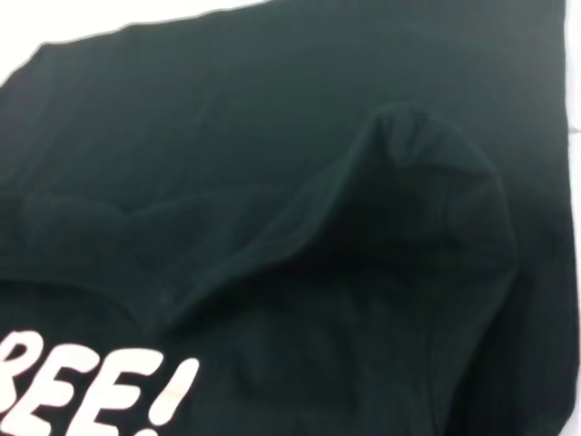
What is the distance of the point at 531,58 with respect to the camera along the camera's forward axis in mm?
361

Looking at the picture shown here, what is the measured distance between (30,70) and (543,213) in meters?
0.560

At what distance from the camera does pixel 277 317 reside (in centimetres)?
28.1

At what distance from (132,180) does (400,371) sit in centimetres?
25.0

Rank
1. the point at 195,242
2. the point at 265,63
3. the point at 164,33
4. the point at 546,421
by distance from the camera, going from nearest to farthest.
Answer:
1. the point at 546,421
2. the point at 195,242
3. the point at 265,63
4. the point at 164,33

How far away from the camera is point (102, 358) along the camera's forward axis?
11.61 inches

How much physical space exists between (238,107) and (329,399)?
257 mm

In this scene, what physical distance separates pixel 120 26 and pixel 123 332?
0.428 metres

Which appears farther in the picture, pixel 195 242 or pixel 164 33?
pixel 164 33

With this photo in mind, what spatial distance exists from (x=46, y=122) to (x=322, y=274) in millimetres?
351

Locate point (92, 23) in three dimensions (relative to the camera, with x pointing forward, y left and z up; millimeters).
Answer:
(649, 238, 230)

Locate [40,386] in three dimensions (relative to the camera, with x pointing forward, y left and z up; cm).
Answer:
(29.4, 13.5, -8.8)

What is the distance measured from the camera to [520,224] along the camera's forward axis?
0.900ft

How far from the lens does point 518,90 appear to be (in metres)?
0.343

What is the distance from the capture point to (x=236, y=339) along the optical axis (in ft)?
0.912

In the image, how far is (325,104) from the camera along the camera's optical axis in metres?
0.396

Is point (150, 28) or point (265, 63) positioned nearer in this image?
point (265, 63)

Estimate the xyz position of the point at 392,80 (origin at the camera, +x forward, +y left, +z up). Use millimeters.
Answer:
(390, -68, 99)

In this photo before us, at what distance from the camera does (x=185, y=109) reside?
45.1 cm

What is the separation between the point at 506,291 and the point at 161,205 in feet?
0.736

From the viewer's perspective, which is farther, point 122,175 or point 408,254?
point 122,175

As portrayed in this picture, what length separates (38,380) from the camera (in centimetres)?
29.8

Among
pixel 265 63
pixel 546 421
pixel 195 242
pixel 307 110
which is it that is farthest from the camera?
pixel 265 63
